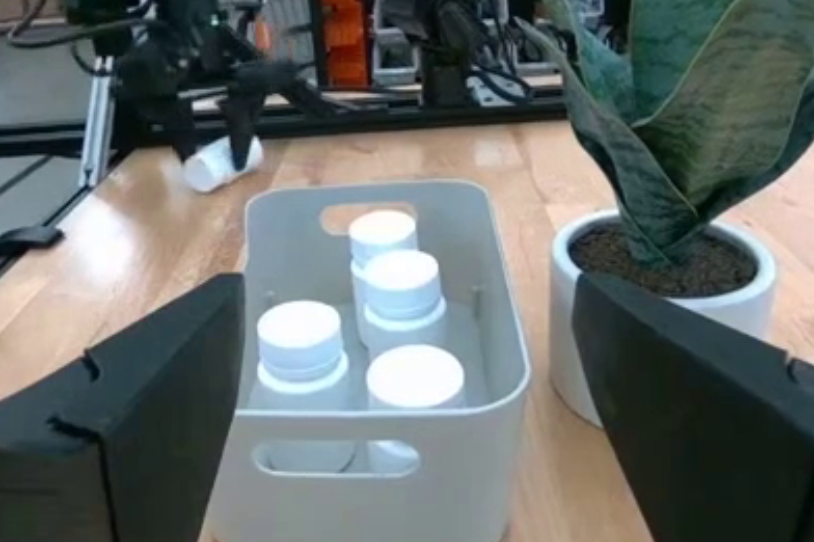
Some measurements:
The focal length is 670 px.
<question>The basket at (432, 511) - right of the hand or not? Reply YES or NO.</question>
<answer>YES</answer>
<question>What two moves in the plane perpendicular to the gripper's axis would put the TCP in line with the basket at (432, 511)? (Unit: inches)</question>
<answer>0.9 to the right; 5.4 down</answer>
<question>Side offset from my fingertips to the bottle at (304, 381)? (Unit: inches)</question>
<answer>1.0 to the left</answer>
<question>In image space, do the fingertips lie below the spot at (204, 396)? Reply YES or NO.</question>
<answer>NO</answer>
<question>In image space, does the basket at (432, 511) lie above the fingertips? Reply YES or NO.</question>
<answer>NO</answer>
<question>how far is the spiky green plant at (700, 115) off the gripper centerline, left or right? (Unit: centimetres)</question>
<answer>11.5 to the right</answer>
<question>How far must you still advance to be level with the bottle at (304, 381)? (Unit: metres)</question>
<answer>0.132</answer>
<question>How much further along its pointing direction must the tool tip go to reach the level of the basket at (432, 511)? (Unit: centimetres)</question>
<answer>8.6</answer>
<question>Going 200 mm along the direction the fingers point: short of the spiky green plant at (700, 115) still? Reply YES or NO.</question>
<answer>NO</answer>
